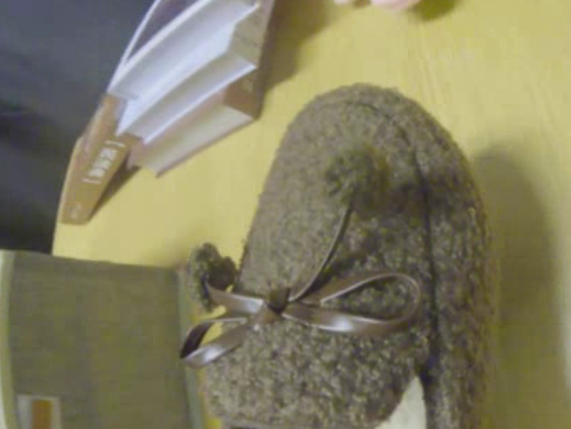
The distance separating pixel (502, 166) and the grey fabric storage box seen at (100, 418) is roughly 0.331 meters.
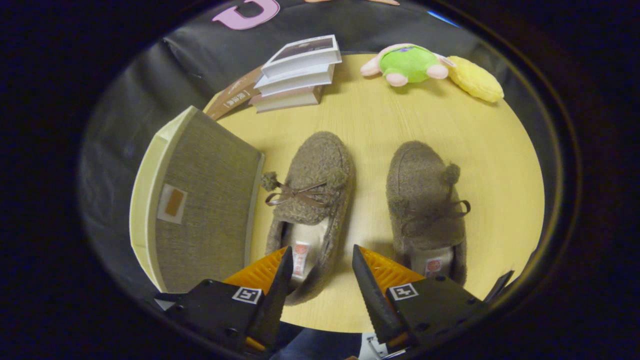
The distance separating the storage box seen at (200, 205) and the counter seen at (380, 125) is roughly 0.302 meters.
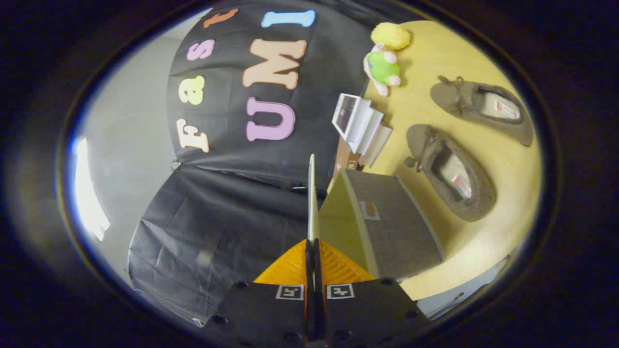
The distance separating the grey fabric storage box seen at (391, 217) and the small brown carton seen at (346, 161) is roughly 0.378 meters.
